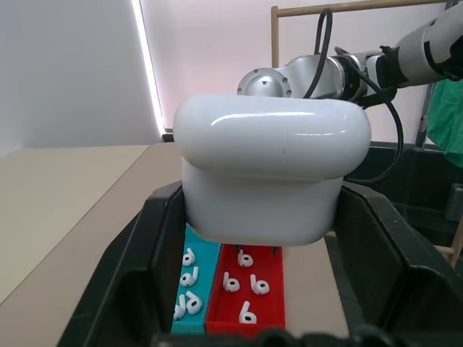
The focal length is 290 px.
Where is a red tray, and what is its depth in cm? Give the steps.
Position in the image: (226, 303)
Opposite edges: (212, 289), (283, 293)
Span in pixels = √((283 − 212)² + (293 − 289)²) = 71 px
Physical span ≈ 7.3 cm
Distance = focal length × physical span ÷ span in pixels = 290 × 7.3 ÷ 71 = 29.8 cm
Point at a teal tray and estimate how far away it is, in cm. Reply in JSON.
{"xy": [206, 251], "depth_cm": 36.9}
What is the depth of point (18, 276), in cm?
36.1
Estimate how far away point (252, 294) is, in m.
0.302
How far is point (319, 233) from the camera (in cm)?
9.2
